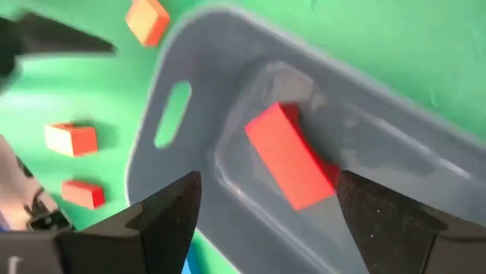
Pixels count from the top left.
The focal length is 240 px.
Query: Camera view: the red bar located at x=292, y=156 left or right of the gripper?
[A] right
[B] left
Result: [A]
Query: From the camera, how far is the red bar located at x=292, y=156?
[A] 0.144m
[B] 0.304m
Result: [A]
